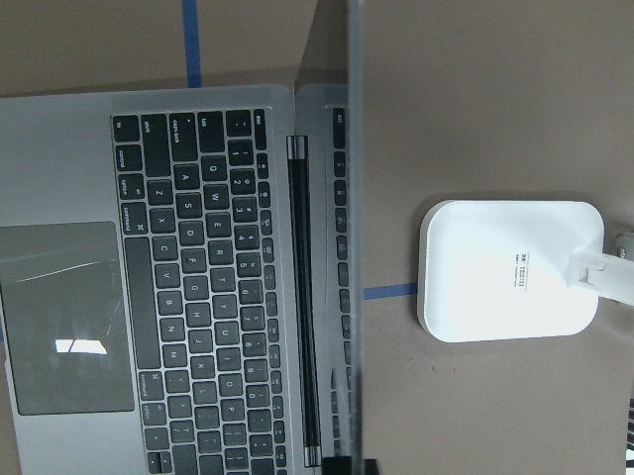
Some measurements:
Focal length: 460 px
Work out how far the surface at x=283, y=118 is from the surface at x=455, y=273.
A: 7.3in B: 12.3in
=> A: 7.3in
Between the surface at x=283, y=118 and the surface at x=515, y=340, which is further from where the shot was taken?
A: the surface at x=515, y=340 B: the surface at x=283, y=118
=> A: the surface at x=515, y=340
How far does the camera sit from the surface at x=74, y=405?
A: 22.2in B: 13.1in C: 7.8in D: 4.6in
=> B: 13.1in
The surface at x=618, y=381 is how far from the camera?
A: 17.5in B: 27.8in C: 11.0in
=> A: 17.5in
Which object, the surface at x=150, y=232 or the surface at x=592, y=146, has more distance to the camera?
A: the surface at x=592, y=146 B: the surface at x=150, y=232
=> A: the surface at x=592, y=146
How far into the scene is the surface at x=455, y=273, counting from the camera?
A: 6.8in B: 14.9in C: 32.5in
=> B: 14.9in
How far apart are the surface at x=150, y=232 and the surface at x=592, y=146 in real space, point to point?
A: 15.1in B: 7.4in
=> A: 15.1in
